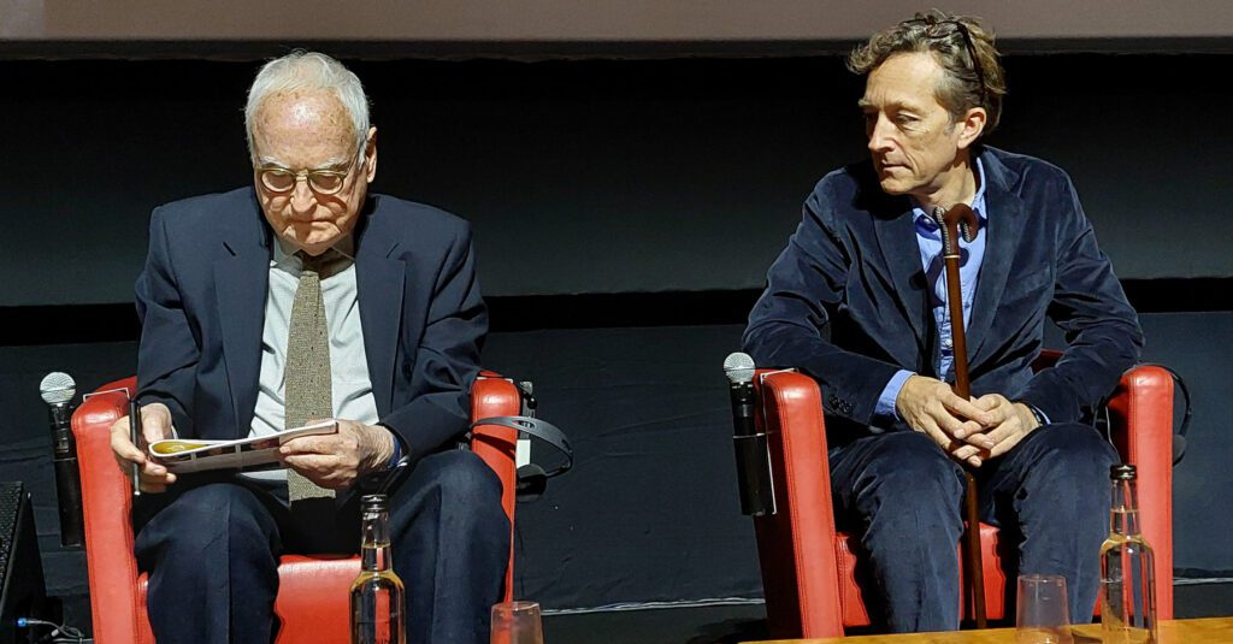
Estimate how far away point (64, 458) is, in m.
2.457
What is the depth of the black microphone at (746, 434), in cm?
257.2
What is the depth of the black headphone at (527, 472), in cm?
242.8
